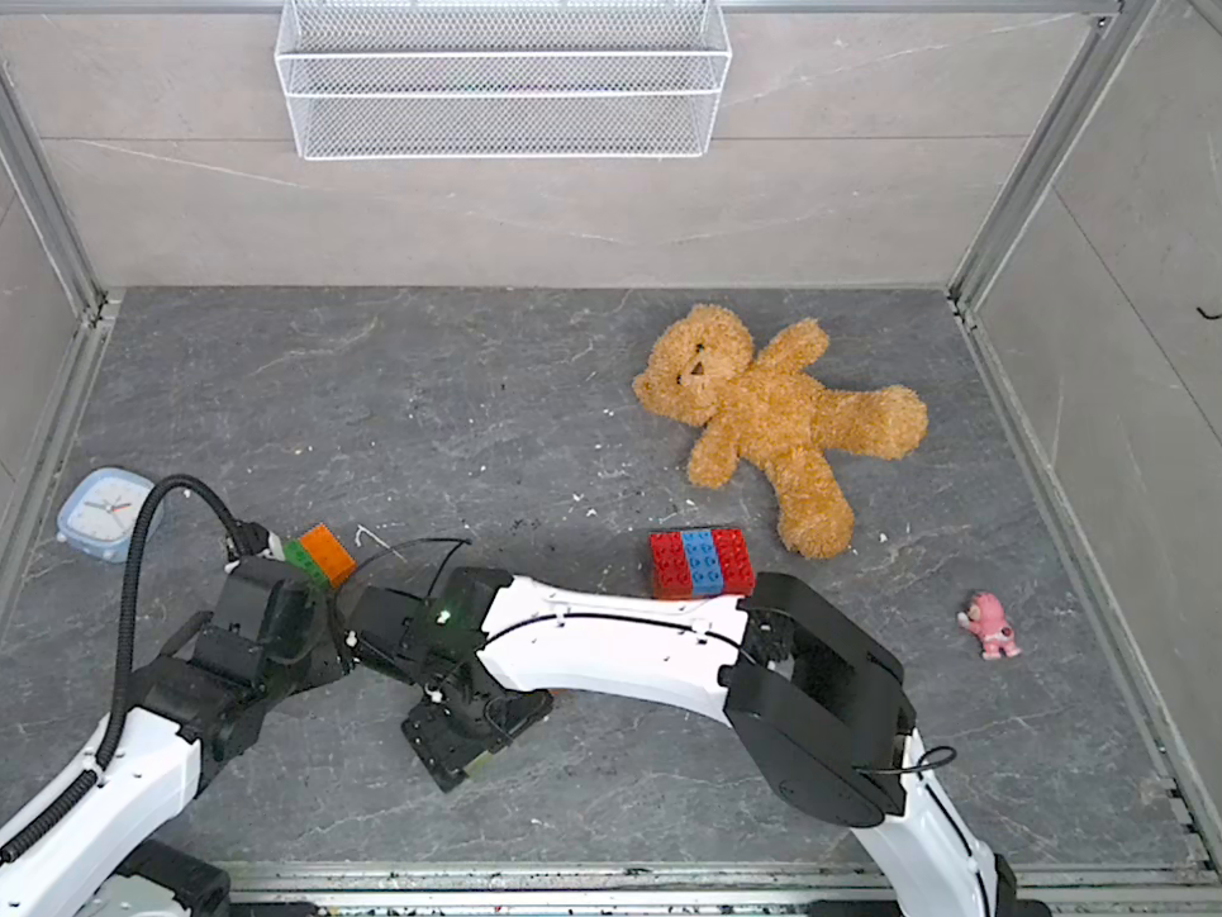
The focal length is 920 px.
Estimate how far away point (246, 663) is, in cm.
65.1
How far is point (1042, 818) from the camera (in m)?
0.820
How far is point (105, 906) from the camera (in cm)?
61.0
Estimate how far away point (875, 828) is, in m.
0.520
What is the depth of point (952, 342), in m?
1.191
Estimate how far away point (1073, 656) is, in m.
0.918
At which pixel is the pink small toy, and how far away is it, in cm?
(983, 613), 91.7 cm
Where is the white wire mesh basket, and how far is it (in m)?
(628, 84), 0.900 m
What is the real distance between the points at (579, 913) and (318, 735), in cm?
27.7
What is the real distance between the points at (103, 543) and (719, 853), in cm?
67.0
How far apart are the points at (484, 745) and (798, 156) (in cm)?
75.9
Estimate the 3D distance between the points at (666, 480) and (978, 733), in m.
0.382
